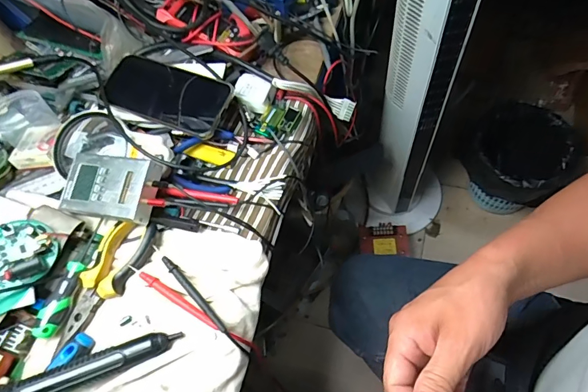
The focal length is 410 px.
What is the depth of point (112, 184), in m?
0.448
